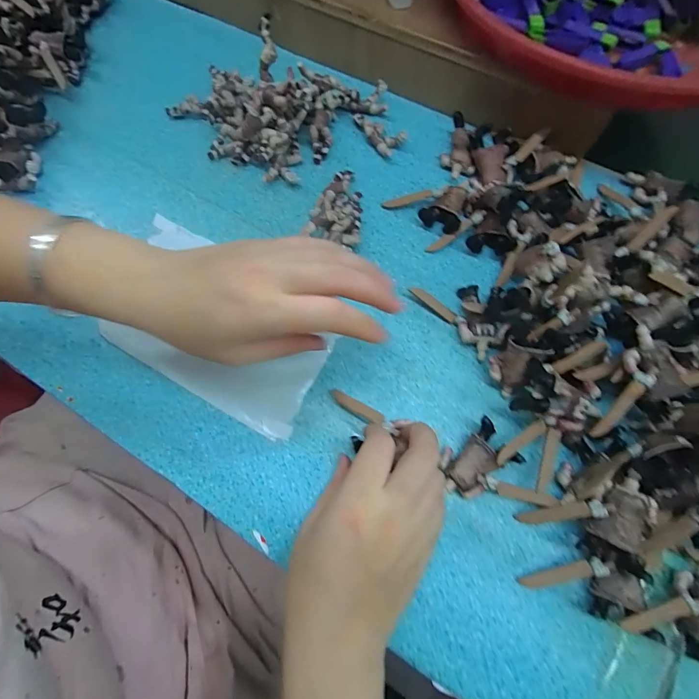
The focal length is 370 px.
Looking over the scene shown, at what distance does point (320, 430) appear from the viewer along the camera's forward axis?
282 millimetres

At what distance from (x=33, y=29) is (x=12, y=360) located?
14.07 inches

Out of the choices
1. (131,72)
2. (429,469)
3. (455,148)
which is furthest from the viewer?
(131,72)

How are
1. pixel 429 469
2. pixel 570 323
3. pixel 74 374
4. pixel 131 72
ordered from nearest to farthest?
pixel 429 469
pixel 570 323
pixel 74 374
pixel 131 72

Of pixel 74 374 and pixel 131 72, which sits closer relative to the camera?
pixel 74 374

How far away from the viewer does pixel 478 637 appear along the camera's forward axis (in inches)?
9.18

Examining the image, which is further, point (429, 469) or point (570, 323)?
point (570, 323)

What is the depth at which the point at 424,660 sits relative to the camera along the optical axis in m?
0.232

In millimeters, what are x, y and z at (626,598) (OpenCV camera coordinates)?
(169, 151, 224)

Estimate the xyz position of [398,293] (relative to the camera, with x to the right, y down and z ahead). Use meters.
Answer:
(0.042, -0.049, 0.316)

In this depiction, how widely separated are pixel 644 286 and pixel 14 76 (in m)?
0.607

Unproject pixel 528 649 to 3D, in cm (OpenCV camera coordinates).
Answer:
(11.2, 18.8, 23.0)

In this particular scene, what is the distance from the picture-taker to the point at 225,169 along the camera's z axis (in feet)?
1.185

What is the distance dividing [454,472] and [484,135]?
0.312 m

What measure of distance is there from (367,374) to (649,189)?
303mm

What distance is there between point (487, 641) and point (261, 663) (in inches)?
8.75

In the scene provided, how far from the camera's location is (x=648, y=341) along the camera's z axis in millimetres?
246

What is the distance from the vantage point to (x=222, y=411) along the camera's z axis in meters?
0.287

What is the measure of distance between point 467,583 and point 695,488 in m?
0.149

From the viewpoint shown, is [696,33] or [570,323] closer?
[570,323]

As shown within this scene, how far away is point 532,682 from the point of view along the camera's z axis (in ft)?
0.736

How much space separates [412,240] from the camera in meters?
0.331

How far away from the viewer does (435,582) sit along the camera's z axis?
24.5 centimetres
